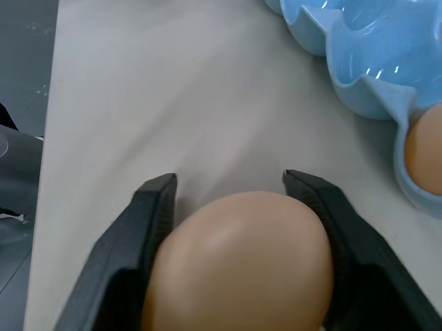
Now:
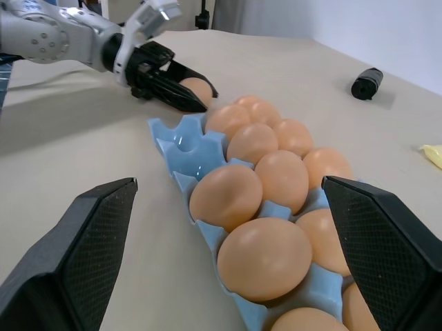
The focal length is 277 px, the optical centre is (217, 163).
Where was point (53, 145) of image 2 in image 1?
out of view
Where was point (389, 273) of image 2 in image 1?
on the gripper
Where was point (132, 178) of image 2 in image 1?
on the gripper
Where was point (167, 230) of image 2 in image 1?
[255, 54]
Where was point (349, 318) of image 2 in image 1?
out of view
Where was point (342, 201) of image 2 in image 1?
on the gripper
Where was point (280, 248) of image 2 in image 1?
out of view
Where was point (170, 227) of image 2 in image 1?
[258, 51]
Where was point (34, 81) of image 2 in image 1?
out of view
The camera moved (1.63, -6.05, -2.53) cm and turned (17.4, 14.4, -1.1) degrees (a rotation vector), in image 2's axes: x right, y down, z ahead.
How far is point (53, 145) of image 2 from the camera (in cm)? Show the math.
Same point in image 1: out of view, so can't triangulate
Estimated depth ~ 26.0 cm
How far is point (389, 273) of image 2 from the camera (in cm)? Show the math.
Same point in image 1: it moves with the camera, so can't triangulate
Estimated depth ~ 6.6 cm
